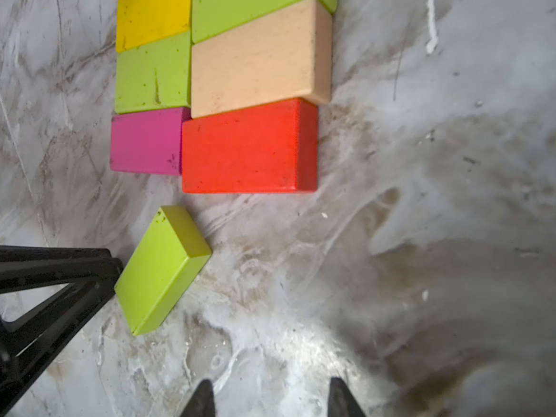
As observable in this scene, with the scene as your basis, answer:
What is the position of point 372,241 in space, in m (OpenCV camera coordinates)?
(0.031, 0.010, 0.107)

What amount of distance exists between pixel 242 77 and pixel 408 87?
0.058m

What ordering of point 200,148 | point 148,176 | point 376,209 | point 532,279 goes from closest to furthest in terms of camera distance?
point 532,279 → point 376,209 → point 200,148 → point 148,176

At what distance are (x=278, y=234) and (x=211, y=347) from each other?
6.4 cm

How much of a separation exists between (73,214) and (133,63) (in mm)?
128

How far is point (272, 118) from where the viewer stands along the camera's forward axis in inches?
4.40

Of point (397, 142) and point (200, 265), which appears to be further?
point (200, 265)

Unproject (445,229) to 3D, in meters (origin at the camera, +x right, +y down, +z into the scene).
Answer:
(0.049, 0.006, 0.095)

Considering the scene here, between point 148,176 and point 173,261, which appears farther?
point 148,176

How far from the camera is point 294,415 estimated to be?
4.86 inches

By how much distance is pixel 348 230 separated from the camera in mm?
112

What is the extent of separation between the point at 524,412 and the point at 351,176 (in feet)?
0.251

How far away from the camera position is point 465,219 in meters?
0.092

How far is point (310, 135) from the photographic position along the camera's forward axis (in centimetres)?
11.2

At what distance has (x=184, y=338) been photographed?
0.161 meters

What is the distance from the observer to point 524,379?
0.275 ft

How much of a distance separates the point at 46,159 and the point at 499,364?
0.312 meters

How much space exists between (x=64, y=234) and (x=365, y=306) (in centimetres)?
23.4

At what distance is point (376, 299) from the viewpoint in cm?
10.6

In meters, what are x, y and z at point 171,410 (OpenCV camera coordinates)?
(-0.057, 0.100, 0.167)

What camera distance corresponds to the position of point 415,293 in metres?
0.099

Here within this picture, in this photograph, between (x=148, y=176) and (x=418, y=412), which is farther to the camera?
(x=148, y=176)

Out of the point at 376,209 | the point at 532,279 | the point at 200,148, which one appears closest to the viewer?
the point at 532,279
